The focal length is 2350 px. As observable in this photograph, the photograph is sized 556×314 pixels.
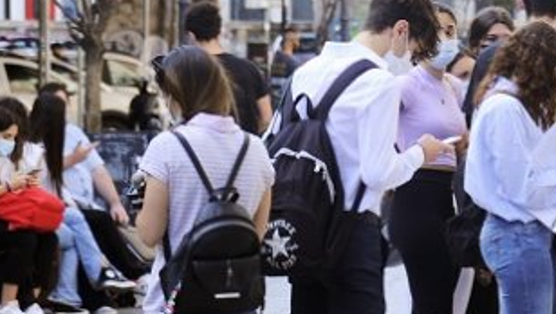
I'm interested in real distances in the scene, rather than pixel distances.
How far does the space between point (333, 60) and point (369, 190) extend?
475 mm

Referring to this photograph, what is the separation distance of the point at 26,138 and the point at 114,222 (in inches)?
41.5

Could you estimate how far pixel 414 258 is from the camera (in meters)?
9.17

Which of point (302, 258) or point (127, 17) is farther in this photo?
point (127, 17)

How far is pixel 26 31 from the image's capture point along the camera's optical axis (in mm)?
44586

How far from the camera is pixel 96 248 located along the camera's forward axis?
1519 cm

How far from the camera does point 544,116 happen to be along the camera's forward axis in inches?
319

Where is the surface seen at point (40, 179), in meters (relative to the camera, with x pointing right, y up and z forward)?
(-1.48, -0.14, 14.73)

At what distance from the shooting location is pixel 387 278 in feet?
58.7

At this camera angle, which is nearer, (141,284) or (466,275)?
(466,275)

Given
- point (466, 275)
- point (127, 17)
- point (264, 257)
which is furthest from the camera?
point (127, 17)

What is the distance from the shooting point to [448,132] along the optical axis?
30.7 ft

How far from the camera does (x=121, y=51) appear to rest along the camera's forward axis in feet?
117

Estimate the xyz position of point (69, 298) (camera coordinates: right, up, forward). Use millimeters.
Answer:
(-1336, -909, 15129)

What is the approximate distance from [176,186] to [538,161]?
1.64 meters

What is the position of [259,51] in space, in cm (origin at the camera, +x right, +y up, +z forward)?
(-35, 195, 4358)

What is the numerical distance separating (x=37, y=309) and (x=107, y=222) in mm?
1150

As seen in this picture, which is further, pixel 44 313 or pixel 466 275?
pixel 44 313

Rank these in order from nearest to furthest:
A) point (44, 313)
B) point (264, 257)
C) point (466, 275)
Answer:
point (264, 257) < point (466, 275) < point (44, 313)

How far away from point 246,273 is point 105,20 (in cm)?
1352

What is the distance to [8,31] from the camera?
4739cm

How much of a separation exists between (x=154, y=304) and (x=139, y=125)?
69.9 feet

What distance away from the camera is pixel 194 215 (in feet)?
22.9
